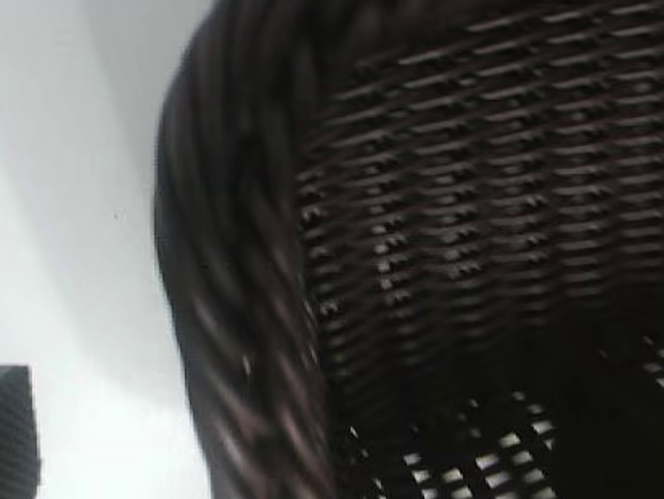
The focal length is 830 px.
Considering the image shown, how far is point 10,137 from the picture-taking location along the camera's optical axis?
19.1 centimetres

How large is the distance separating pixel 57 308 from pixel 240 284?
12.0 cm

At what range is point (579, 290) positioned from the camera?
0.836 feet

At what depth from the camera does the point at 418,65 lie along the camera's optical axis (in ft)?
0.69

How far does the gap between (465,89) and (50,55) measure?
10.3 centimetres

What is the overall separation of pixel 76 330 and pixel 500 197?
0.395 feet

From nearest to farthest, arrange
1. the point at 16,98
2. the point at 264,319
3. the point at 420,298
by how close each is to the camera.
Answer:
1. the point at 264,319
2. the point at 16,98
3. the point at 420,298

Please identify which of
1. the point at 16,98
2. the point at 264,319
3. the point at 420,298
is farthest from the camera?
the point at 420,298

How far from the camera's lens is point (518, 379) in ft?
0.86

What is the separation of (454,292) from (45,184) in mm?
116

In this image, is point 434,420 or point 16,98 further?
point 434,420

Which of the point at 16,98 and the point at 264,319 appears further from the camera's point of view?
the point at 16,98

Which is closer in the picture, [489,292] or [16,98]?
[16,98]

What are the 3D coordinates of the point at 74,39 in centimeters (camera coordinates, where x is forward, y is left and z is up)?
(18.6, 5.8, 4.8)

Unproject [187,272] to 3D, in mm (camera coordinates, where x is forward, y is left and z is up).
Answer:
(107, 19, -3)

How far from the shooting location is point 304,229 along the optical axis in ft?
0.71

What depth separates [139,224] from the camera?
207 millimetres

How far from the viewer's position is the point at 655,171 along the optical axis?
0.25 metres

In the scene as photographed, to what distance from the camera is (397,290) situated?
0.23 metres

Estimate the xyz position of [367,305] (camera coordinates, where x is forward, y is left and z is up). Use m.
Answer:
(0.232, -0.010, -0.015)

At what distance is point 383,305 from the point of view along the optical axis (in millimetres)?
234
